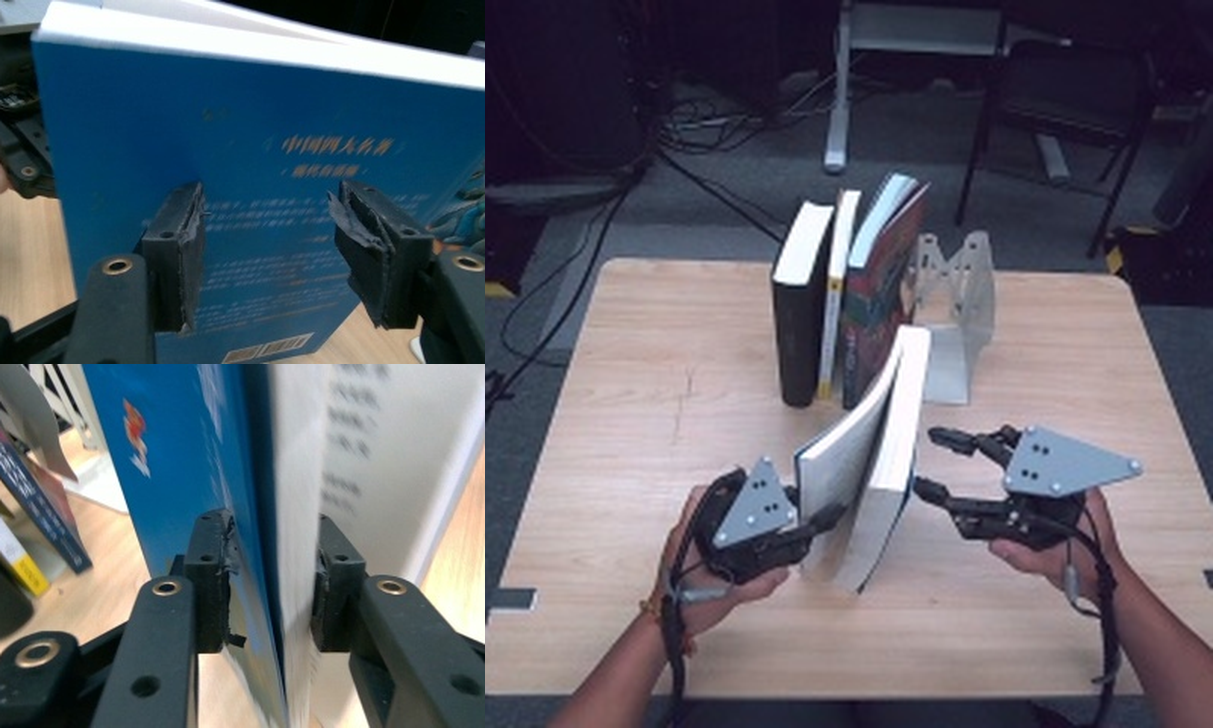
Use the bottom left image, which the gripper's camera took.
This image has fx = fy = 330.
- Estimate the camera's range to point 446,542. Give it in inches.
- roughly 10.3 in
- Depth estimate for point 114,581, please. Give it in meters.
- roughly 0.269 m
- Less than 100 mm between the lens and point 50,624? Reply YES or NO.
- NO
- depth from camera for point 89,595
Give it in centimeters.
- roughly 26.1 cm
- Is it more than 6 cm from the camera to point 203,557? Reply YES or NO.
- YES
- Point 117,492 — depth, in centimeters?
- roughly 36.0 cm
